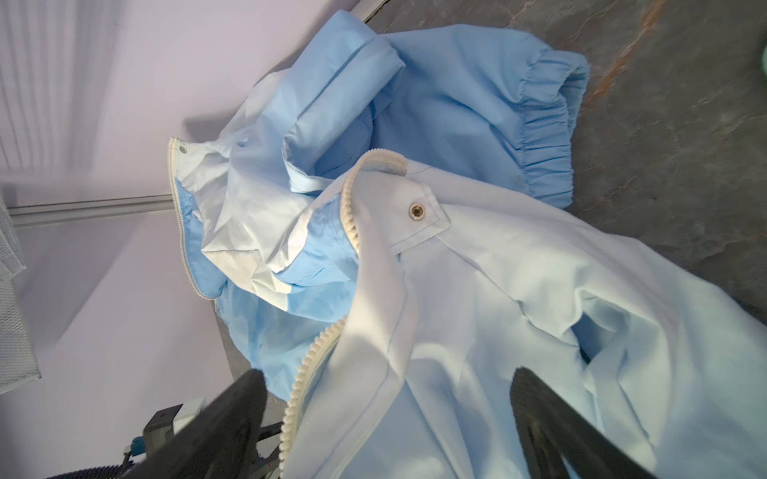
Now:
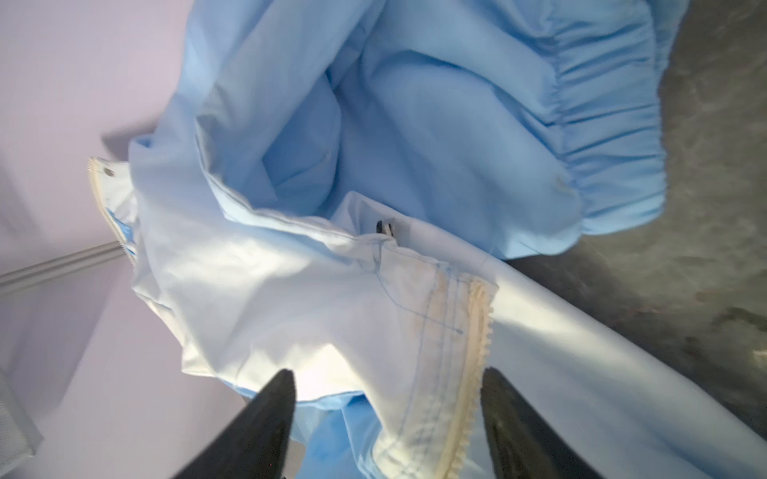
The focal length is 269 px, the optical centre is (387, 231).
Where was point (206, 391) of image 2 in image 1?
[197, 358]
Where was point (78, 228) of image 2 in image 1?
[122, 175]
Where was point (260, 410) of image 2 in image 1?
on the gripper
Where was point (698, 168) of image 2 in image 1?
[675, 188]
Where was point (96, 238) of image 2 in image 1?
[129, 189]
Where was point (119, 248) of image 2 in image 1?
[144, 203]
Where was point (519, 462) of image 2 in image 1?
on the gripper
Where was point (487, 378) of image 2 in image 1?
on the gripper
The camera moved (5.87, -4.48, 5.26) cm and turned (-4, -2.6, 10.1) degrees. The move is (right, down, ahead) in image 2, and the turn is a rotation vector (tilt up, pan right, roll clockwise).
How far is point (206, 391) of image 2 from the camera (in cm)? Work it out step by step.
In image 1: (197, 358)
Lens distortion: small, but non-square pixels can throw off triangulation
Estimated depth ≈ 68.3 cm
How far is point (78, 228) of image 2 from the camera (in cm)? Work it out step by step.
In image 1: (122, 175)
Lens distortion: small
With the camera's turn undone = (122, 175) rotated by (4, 2.6, -10.1) degrees = (135, 203)
Parallax in x = 135 − 78 = 57 px
Pixels from centre = 135 − 387 = -252 px
Depth = (focal length × move right − pixels from centre × move ahead) ÷ parallax = (269 × 5.87 − (-252) × 5.26) ÷ 57 = (1579.03 − (-1325.52)) ÷ 57 = 2904.55 ÷ 57 = 51.0 cm
